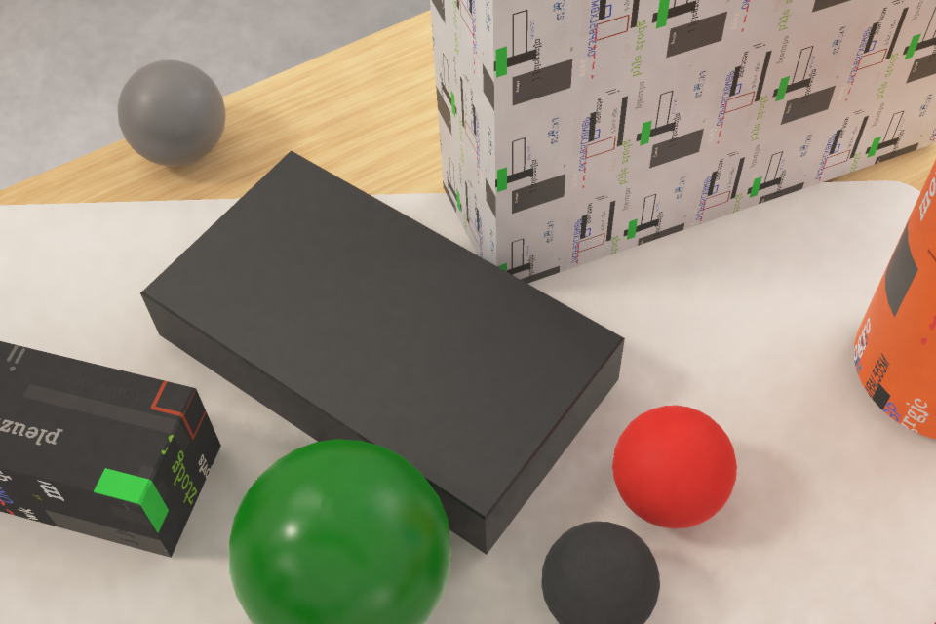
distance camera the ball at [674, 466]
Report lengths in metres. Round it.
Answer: 0.36
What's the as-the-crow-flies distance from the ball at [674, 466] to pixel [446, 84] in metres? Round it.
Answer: 0.15
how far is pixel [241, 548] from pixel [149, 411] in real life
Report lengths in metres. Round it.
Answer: 0.06
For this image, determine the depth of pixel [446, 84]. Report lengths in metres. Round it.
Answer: 0.41
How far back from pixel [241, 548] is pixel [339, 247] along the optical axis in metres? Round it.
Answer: 0.09
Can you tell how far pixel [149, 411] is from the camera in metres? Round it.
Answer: 0.37
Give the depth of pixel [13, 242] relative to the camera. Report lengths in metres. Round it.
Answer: 0.46
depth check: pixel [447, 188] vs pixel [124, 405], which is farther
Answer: pixel [447, 188]
